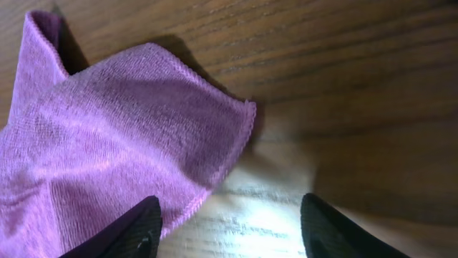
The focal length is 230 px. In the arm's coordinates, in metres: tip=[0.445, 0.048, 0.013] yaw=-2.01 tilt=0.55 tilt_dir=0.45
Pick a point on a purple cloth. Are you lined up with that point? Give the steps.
Purple cloth: pixel (124, 132)
Where the gripper would land: (246, 194)
Error right in the picture ≈ -0.052 m
Error up in the picture ≈ 0.031 m
Picture right, in the arm's axes = (cos(yaw), sin(yaw)) = (cos(-2.01), sin(-2.01)) = (-0.425, -0.905)
Picture up, in the arm's axes = (-sin(yaw), cos(yaw)) = (0.905, -0.425)
Move = error right × picture right + error up × picture up = -0.052 × (-0.425, -0.905) + 0.031 × (0.905, -0.425) = (0.050, 0.034) m
Goal = tip + move = (0.445, 0.048) + (0.050, 0.034) = (0.495, 0.082) m
Distance to move = √(0.050² + 0.034²) = 0.060 m
Lined up (within 0.02 m)? 0.060 ≥ 0.02, so no
